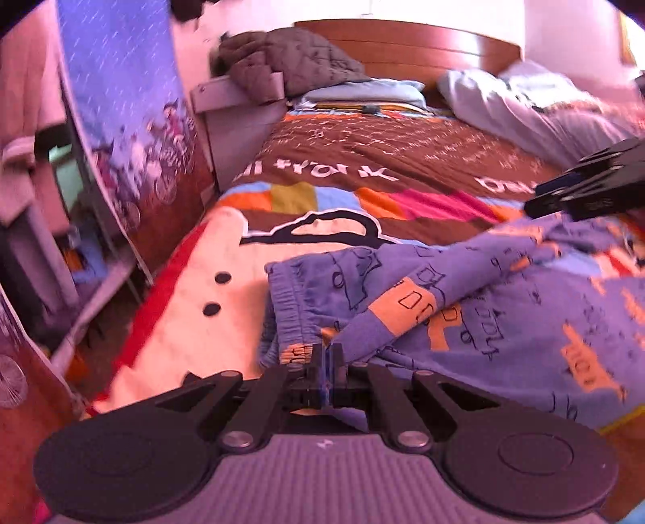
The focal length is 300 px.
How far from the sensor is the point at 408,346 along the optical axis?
19.2 cm

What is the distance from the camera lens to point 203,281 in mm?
233

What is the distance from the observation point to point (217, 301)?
0.217 meters

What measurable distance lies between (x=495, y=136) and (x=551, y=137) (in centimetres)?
25.1

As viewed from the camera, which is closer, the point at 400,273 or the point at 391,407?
the point at 391,407

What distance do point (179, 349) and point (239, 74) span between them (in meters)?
1.247

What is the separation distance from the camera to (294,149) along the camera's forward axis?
0.572 metres

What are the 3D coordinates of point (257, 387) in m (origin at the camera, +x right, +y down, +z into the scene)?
(-0.021, 0.032, 0.085)

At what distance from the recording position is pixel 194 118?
111.5 centimetres

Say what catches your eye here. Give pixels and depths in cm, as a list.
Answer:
- blue bicycle-print curtain (121, 121): 57.0 cm
- grey quilted jacket (290, 61): 103.4 cm
- blue pants (484, 315): 22.2 cm

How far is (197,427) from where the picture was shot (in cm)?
6.1

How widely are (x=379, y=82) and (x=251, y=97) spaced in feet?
2.187

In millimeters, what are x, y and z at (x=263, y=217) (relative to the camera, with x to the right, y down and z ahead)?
(-75, -73, 344)

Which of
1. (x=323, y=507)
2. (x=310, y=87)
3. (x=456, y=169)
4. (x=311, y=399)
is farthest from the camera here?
(x=310, y=87)

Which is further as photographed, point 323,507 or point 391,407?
point 391,407

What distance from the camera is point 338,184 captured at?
450 mm

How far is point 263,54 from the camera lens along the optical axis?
101.7cm

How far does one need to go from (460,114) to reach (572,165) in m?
0.620
